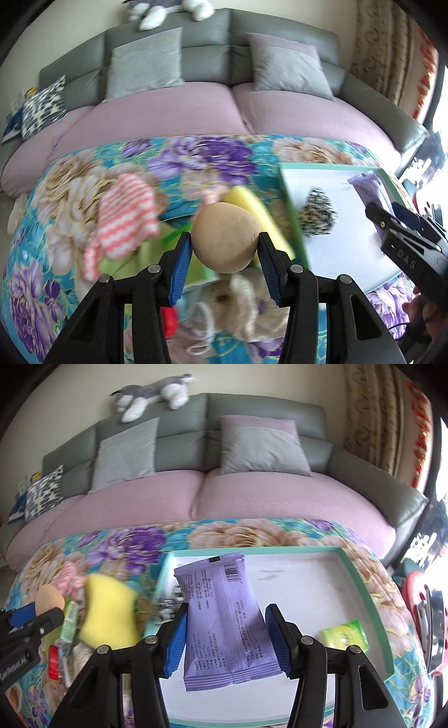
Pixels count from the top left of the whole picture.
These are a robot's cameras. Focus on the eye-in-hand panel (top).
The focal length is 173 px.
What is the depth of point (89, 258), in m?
0.161
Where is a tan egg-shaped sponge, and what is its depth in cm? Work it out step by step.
Position in the image: (225, 236)
Opposite edges: (191, 230), (256, 245)
Size in pixels = √((256 - 191)² + (245 - 230)²) = 67 px
True size ≈ 4.5 cm
Depth = focal length × true size / size in pixels = 173 × 4.5 / 67 = 11.6 cm
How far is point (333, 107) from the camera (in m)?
0.563
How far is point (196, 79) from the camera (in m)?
0.726
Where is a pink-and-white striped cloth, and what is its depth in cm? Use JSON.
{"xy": [126, 221], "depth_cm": 18.5}
